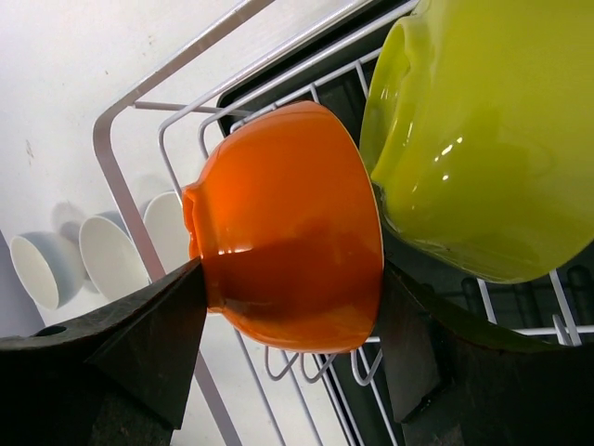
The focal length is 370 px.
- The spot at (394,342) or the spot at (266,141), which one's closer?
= spot at (394,342)
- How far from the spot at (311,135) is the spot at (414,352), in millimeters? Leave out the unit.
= 81
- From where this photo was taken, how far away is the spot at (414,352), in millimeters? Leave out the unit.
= 79
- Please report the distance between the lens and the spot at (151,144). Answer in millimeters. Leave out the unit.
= 391
